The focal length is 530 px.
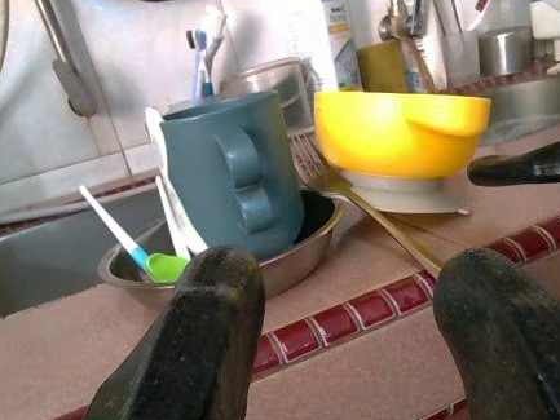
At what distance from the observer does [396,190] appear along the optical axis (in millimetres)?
298

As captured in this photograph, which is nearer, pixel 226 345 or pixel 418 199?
pixel 226 345

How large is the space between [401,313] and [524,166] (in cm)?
8.8

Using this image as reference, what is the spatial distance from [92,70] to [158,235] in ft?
1.431

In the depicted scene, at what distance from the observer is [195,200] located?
0.292 metres

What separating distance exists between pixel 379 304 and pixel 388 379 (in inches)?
1.52

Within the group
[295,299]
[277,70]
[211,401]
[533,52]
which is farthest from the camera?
[533,52]

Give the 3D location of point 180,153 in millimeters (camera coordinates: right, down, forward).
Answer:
(-53, -30, 284)

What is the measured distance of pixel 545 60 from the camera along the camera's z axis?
84.2cm

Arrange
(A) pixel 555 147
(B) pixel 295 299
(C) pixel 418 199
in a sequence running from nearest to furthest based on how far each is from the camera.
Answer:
(A) pixel 555 147
(B) pixel 295 299
(C) pixel 418 199

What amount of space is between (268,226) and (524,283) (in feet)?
0.636

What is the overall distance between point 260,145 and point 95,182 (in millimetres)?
505

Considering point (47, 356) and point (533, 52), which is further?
point (533, 52)

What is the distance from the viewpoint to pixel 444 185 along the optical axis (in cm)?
30.3

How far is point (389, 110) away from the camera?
278mm

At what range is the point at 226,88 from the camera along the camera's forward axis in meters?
0.683

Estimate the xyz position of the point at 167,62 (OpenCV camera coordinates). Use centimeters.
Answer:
(-15.3, -20.1, 72.9)

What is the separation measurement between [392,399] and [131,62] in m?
0.601

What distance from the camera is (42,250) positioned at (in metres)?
0.639

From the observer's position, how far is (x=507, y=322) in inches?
2.87

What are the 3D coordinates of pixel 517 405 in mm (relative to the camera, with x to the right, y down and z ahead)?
(32, 27, 68)

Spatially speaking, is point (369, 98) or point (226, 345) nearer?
point (226, 345)

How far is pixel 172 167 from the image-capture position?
0.957 ft
